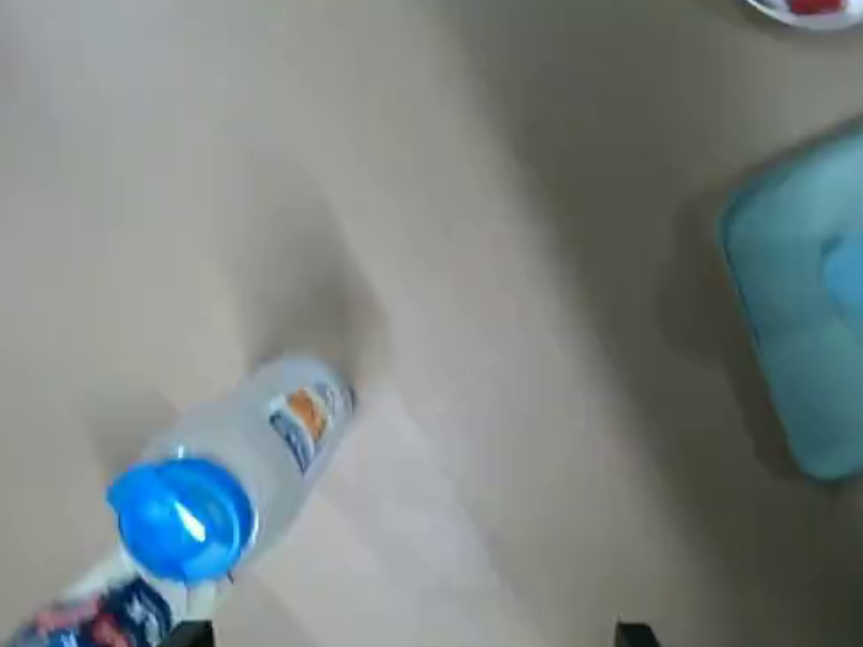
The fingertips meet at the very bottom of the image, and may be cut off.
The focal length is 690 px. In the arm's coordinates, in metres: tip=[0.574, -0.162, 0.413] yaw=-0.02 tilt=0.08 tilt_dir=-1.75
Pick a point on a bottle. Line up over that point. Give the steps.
Bottle: pixel (218, 488)
Going straight down, the gripper lands at: (461, 367)
Gap right in the image: about -0.111 m
Gap up in the image: about -0.021 m
Image right, in the arm's axes = (cos(yaw), sin(yaw)) = (cos(-0.02), sin(-0.02)) = (1.000, -0.020)
Image up, in the arm's axes = (-sin(yaw), cos(yaw)) = (0.020, 1.000)
Move = gap right * image right + gap up * image up = -0.111 * (1.000, -0.020) + (-0.021) * (0.020, 1.000) = (-0.111, -0.019) m
New position = tip + move = (0.574, -0.162) + (-0.111, -0.019) = (0.463, -0.181) m
Distance to move = sqrt((-0.111)^2 + (-0.019)^2) = 0.113 m
Lined up before the move (within 0.02 m)? 0.113 >= 0.02, so no
